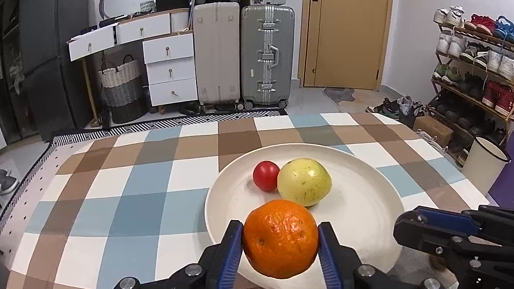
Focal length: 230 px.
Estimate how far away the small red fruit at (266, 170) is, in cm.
28.4
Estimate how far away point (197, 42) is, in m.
1.336
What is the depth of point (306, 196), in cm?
24.0
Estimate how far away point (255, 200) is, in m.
0.272
